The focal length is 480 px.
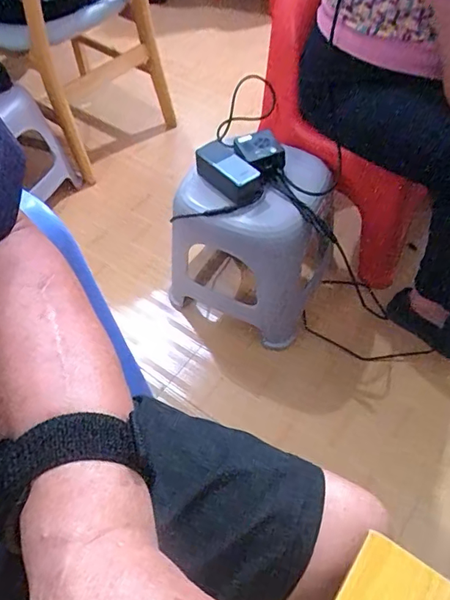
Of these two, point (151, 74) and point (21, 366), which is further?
point (151, 74)

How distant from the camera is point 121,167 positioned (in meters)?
1.580

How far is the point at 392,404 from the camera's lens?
948 millimetres

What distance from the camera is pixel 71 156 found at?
1443mm

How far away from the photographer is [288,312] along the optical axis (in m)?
1.008

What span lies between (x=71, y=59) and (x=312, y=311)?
1402 mm

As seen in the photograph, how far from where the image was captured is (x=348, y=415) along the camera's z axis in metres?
0.959

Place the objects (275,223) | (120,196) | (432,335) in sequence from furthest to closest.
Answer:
(120,196) → (432,335) → (275,223)

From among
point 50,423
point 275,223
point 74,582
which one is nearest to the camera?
point 74,582

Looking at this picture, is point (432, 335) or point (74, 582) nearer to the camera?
point (74, 582)

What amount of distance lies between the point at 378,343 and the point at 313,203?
0.345m

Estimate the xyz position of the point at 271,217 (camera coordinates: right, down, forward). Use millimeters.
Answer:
(88, -155, 899)

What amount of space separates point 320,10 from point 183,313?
75.1 centimetres

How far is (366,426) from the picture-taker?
938 millimetres

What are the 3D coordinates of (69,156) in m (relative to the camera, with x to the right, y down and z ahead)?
(-0.467, -0.432, 1.441)

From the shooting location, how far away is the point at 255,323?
3.395 ft

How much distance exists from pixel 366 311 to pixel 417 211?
23.7 cm

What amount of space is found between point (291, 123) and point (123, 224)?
1.818ft

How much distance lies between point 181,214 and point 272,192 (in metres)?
0.186

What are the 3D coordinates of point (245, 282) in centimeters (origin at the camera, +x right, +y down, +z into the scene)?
(5.2, -4.4, 122.5)

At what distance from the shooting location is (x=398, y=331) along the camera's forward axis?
104.1 centimetres

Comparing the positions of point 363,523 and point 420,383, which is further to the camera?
point 420,383

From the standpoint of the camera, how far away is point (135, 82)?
5.426 ft
